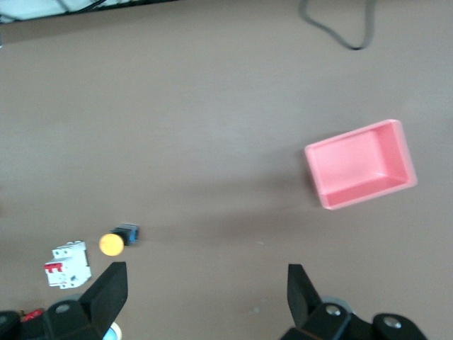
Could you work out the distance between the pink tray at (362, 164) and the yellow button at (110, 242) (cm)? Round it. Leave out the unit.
46

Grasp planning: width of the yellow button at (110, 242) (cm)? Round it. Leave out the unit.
4

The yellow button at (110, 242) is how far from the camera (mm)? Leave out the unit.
453

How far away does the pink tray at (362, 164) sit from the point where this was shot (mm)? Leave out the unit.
496

